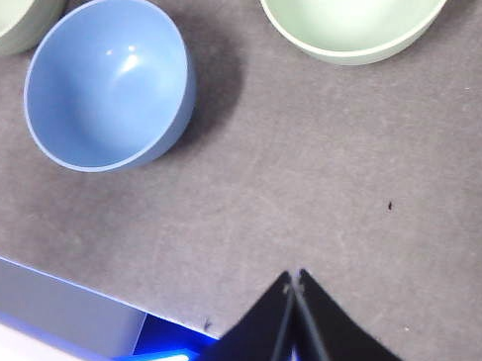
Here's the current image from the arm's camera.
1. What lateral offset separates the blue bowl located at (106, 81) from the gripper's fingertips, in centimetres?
16.3 cm left
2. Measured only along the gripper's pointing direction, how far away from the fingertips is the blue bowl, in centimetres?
Approx. 28.5 cm
